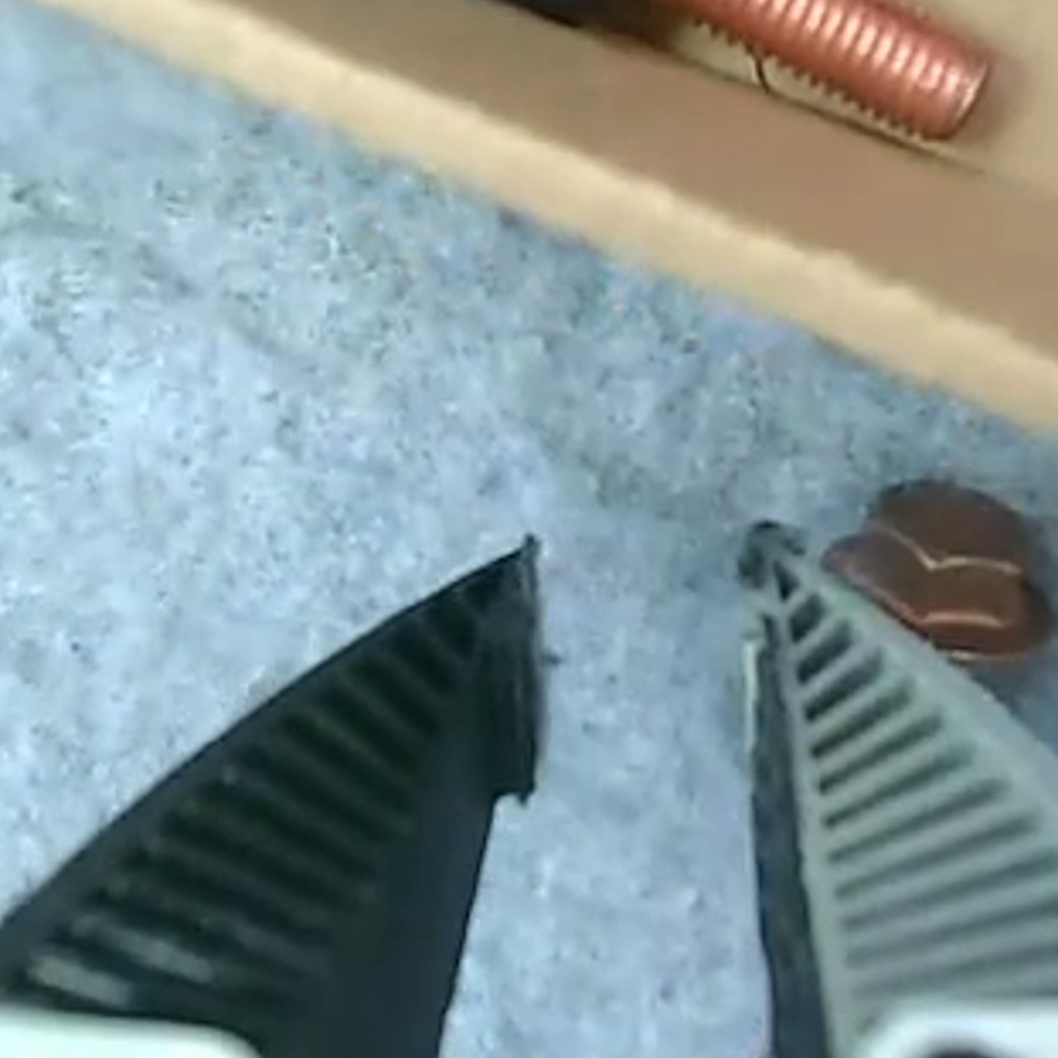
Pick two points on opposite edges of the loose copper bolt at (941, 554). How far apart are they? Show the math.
True span ~ 1.8 cm
Opposite edges: (873, 506), (1048, 629)
Apparent span = sqrt((1048 - 873)**2 + (629 - 506)**2) = 214 px
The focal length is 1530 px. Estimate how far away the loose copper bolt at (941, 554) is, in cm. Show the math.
Distance from the camera = focal length * true span / apparent span = 1530 * 1.8 / 214 = 12.9 cm
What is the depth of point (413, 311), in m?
0.146
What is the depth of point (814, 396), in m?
0.143
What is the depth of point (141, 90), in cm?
14.3
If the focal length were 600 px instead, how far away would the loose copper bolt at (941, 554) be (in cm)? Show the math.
Distance from the camera = focal length * true span / apparent span = 600 * 1.8 / 214 = 5.0 cm
